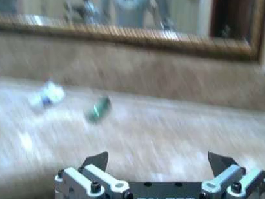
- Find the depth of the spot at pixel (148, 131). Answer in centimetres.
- The depth is 54.0 centimetres.
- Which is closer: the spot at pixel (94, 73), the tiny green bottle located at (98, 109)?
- Going with the tiny green bottle located at (98, 109).
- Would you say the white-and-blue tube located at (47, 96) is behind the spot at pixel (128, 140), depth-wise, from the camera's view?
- Yes.
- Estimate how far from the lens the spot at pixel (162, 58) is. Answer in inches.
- Estimated at 28.1 inches.
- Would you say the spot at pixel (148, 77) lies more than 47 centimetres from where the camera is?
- Yes.
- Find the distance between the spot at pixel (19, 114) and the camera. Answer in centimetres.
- 57.7 centimetres or so.
